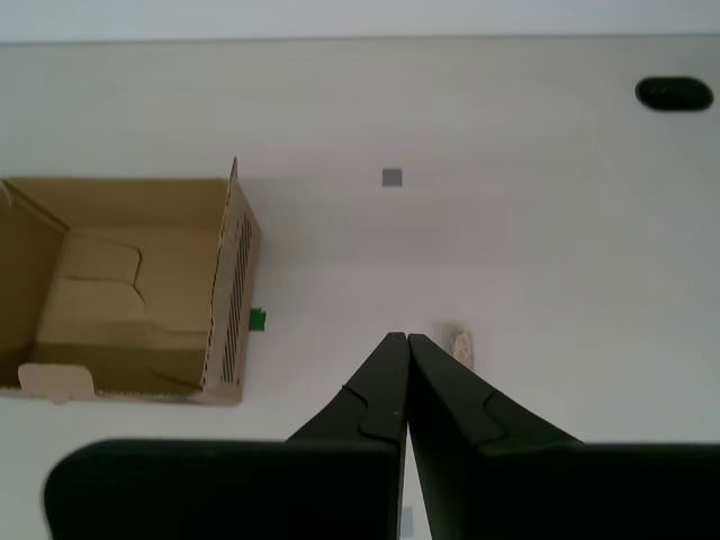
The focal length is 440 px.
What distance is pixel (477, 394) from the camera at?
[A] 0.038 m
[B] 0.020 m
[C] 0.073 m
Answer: [C] 0.073 m
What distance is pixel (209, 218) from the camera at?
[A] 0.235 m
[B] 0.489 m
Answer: [B] 0.489 m
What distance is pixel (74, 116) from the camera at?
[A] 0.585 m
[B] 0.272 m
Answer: [A] 0.585 m
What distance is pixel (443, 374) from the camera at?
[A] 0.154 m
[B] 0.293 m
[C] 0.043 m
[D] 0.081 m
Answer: [D] 0.081 m
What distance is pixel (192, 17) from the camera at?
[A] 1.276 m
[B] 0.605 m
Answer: [B] 0.605 m
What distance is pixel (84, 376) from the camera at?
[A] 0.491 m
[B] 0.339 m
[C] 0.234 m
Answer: [B] 0.339 m
